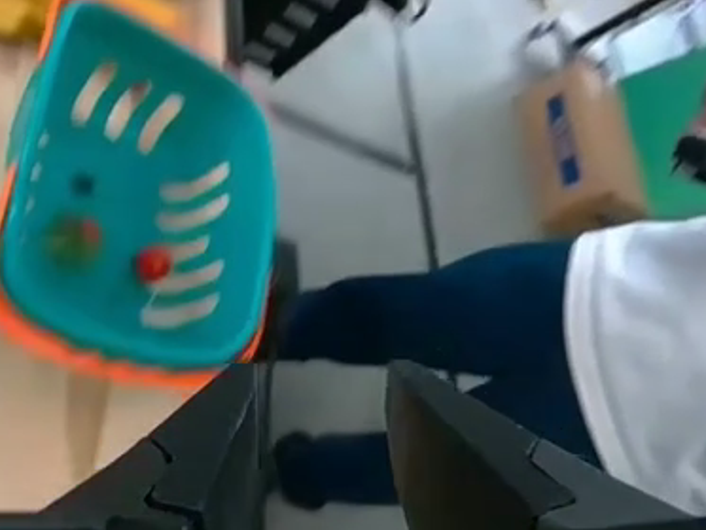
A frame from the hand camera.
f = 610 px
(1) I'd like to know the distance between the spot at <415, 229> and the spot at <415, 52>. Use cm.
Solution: Roughly 92.7 centimetres.
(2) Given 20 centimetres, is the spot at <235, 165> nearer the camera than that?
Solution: No.
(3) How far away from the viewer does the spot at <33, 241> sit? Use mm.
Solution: Roughly 381 millimetres.
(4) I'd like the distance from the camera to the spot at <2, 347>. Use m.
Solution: Roughly 0.349 metres.
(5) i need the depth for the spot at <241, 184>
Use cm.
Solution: Roughly 43.7 centimetres.
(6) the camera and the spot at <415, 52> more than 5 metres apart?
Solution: No.
